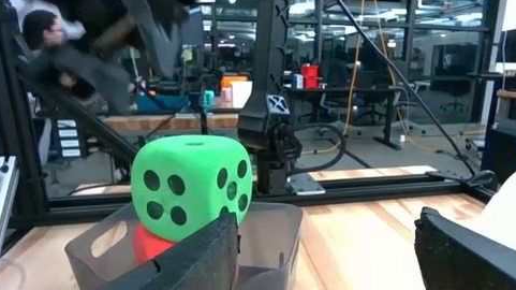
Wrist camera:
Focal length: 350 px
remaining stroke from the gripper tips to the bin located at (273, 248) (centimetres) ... 23.8
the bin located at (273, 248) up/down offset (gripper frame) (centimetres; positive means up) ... -16.3
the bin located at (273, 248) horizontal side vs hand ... left
